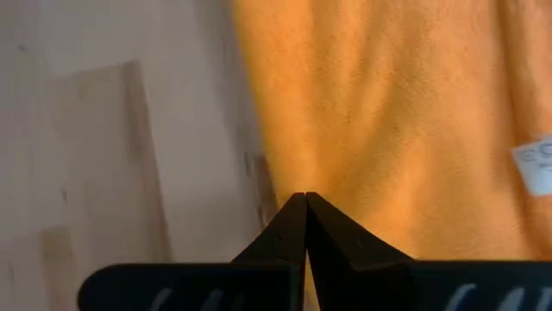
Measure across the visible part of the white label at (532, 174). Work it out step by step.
Actual size ≈ 2.1 cm
Edge pixels: (532, 142), (532, 194)
Size in the image = 194 − 142 = 52 px
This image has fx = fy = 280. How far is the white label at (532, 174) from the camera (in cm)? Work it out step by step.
Depth = focal length × actual size / size in the image = 280 × 2.1 / 52 = 11.3 cm
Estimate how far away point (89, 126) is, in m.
0.123
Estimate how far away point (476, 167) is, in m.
0.115
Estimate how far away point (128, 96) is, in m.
0.124
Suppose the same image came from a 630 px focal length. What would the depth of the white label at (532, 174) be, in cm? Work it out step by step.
Depth = focal length × actual size / size in the image = 630 × 2.1 / 52 = 25.4 cm
